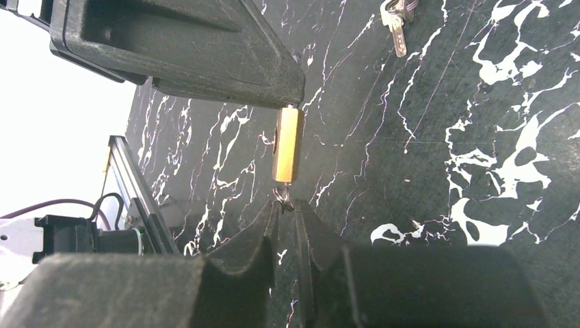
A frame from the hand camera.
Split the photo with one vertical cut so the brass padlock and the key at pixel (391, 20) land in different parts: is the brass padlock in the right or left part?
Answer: left
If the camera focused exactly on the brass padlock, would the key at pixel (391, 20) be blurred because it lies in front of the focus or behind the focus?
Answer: behind the focus
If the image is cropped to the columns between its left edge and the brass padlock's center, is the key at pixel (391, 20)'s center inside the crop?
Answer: no
